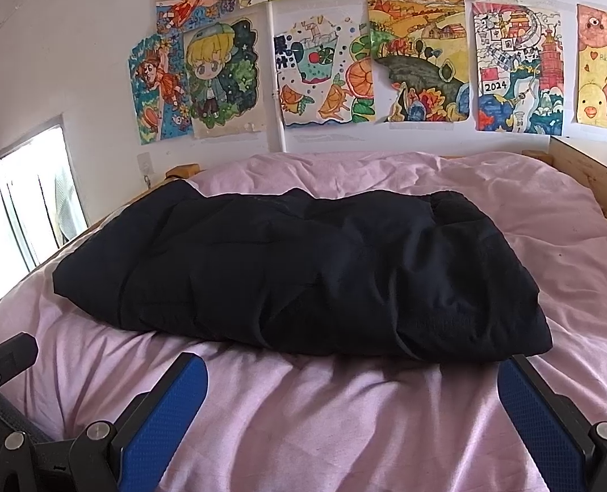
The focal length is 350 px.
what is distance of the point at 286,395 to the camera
approx. 26.4 cm
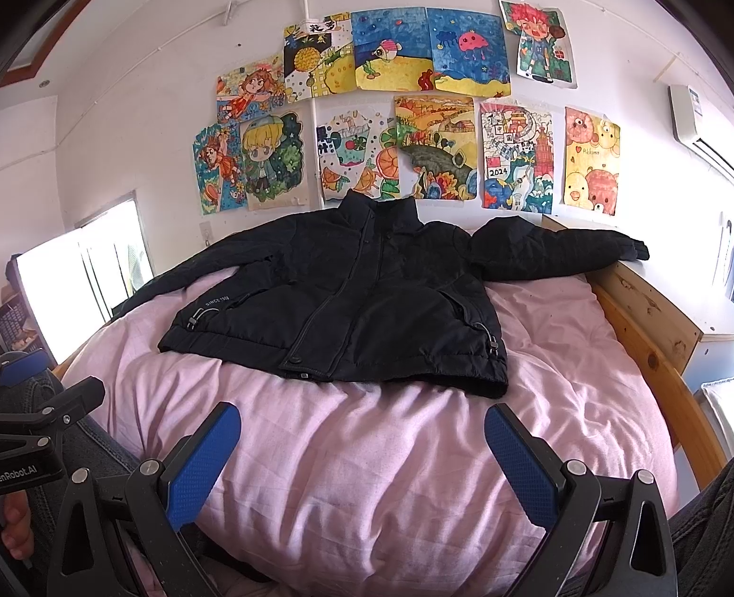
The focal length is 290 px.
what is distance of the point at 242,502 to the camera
approx. 18.1 cm
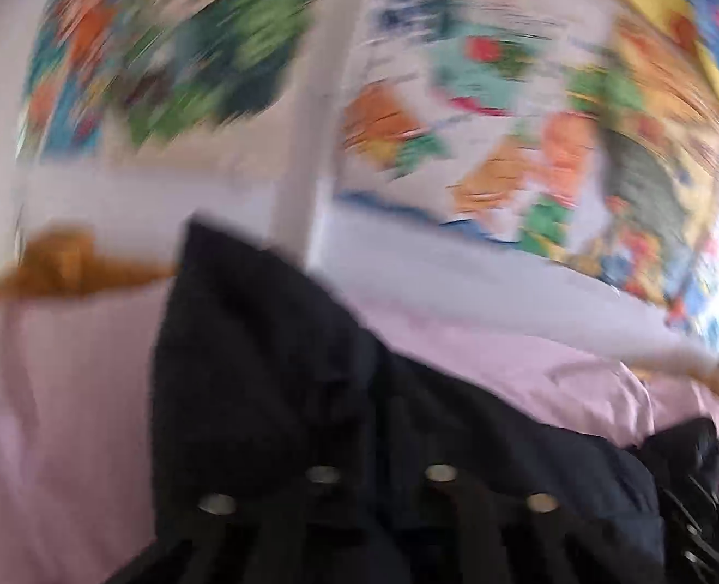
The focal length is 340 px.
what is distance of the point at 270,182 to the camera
approx. 32.0 cm
